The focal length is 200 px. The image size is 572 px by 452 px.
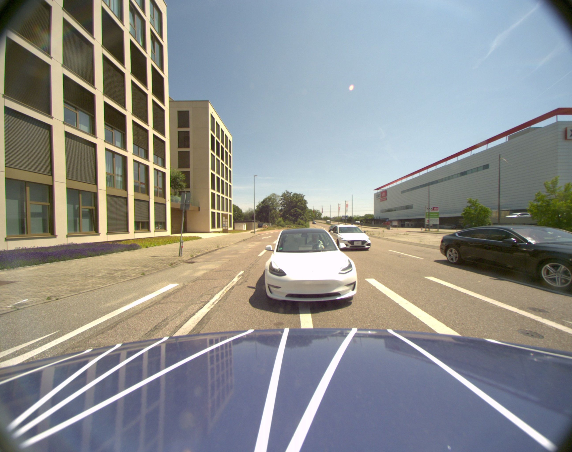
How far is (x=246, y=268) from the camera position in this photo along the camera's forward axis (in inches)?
318

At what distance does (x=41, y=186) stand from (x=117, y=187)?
557 centimetres

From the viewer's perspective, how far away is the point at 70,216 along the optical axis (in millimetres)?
13298

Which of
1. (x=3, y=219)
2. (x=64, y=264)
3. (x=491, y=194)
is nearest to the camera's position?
(x=64, y=264)

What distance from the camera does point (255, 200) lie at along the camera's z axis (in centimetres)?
3533

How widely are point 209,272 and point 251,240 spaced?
47.5ft

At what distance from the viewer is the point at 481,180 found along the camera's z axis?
70854 mm

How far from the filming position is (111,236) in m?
15.7

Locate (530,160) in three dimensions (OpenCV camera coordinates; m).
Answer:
(67.89, -18.94, 56.01)

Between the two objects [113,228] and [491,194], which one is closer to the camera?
[113,228]

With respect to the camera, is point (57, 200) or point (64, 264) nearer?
point (64, 264)

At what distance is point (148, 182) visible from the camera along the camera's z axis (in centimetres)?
1990

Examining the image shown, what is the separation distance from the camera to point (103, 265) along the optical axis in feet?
29.1

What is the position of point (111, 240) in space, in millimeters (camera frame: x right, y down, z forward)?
(-13708, 957, 15701)

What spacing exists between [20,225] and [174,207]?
1654 centimetres

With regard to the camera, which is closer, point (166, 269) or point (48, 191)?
point (166, 269)

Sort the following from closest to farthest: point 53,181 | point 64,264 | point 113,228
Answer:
1. point 64,264
2. point 53,181
3. point 113,228

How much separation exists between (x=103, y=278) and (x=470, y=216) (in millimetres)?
52546

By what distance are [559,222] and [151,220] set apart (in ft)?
158

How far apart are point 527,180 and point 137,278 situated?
8984 centimetres

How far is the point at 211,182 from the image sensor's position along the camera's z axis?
35811 mm

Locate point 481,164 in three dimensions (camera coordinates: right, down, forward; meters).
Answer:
(68.57, -22.49, 71.00)

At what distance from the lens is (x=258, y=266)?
838 centimetres
